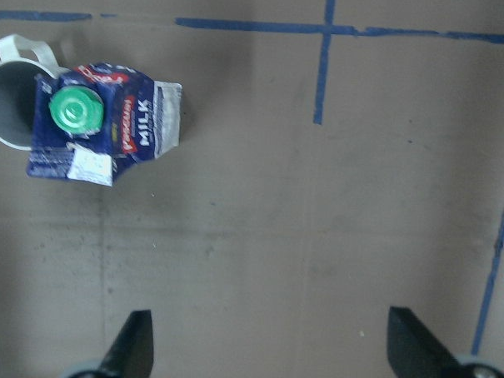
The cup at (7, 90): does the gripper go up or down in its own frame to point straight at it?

The gripper should go up.

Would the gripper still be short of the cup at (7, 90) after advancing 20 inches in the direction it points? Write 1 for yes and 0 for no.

0

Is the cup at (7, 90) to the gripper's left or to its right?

From what I can see, left.

